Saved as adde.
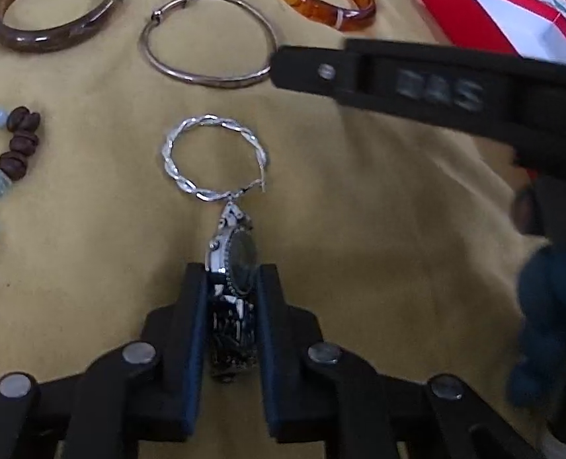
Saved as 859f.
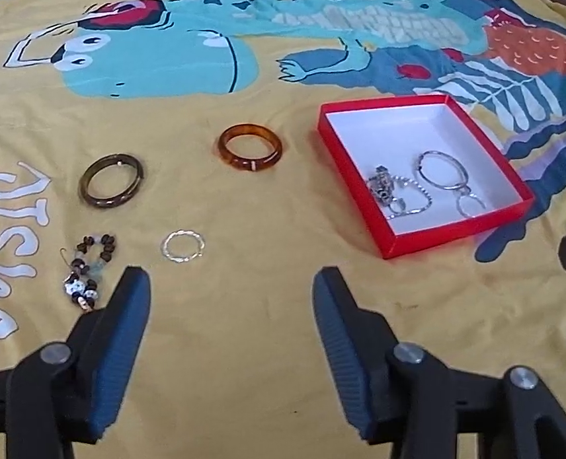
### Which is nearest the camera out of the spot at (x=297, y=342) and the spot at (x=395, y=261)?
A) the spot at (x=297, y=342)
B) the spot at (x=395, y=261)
A

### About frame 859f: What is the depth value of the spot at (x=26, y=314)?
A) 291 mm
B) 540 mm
A

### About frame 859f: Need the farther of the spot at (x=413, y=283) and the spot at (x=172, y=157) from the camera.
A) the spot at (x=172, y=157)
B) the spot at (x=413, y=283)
A

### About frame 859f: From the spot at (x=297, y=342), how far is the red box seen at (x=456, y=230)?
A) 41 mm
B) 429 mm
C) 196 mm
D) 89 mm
C

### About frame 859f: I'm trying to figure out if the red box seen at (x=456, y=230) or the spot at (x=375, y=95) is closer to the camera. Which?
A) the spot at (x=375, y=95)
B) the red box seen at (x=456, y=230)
B

